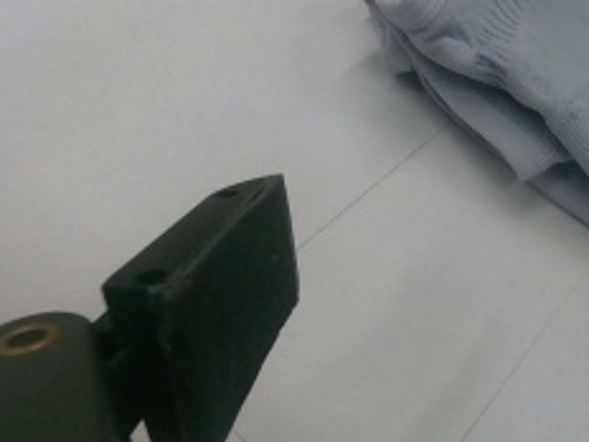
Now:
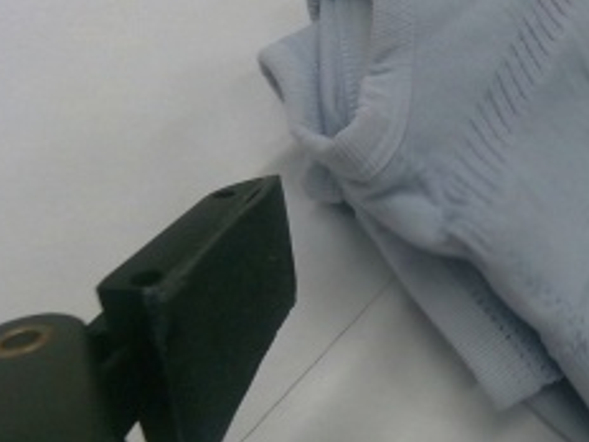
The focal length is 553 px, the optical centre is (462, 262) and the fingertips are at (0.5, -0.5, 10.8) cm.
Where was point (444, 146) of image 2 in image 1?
[476, 11]
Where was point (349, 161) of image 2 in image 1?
[413, 10]
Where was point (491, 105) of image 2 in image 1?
out of view
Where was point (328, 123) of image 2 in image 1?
out of view
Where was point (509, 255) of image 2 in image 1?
[520, 65]
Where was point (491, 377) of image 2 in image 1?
[512, 153]
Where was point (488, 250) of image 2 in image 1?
[506, 61]
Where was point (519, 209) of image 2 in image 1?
[528, 47]
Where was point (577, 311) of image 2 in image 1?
[569, 98]
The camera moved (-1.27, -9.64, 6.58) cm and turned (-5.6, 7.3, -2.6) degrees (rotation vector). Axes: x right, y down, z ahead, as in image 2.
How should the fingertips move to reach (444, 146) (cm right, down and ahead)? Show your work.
In image 1: (476, 11)
Lens distortion: small
With the camera's turn undone = (476, 11) rotated by (5.6, -7.3, 2.6) degrees = (418, -59)
Parallax in y = -59 - 146 = -205 px
Pixels from centre = -59 - 262 = -321 px
Depth = (focal length · move down - pixels from centre · move ahead) / parallax = (553 · (-9.64) - (-321) · 6.58) / (-205) = (-5330.92 - (-2112.18)) / (-205) = -3218.74 / (-205) = 15.7 cm
Right of the camera = (x - centre x) · depth / focal length = (444 - 462) · 15.7 / 553 = -0.5 cm
Down from the camera = (y - centre y) · depth / focal length = (146 - 262) · 15.7 / 553 = -3.3 cm
Offset = (right, down, depth) - fingertips = (-0.5, -3.3, 15.7) - (0.5, -0.5, 10.8) = (-1.0, -2.8, 4.9) cm
Would closing now pinch that exact spot? no
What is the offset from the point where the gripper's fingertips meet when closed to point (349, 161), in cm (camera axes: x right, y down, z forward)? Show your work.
In image 1: (413, 10)
Lens distortion: small
With the camera's turn undone = (413, 10) rotated by (5.6, -7.3, 2.6) degrees = (350, -68)
Parallax in y = -68 - 161 = -229 px
Pixels from centre = -68 - 262 = -330 px
Depth = (focal length · move down - pixels from centre · move ahead) / parallax = (553 · (-9.64) - (-330) · 6.58) / (-229) = (-5330.92 - (-2171.4)) / (-229) = -3159.52 / (-229) = 13.8 cm
Right of the camera = (x - centre x) · depth / focal length = (349 - 462) · 13.8 / 553 = -2.8 cm
Down from the camera = (y - centre y) · depth / focal length = (161 - 262) · 13.8 / 553 = -2.5 cm
Offset = (right, down, depth) - fingertips = (-2.8, -2.5, 13.8) - (0.5, -0.5, 10.8) = (-3.3, -2.0, 3.0) cm
Would closing now pinch that exact spot? no
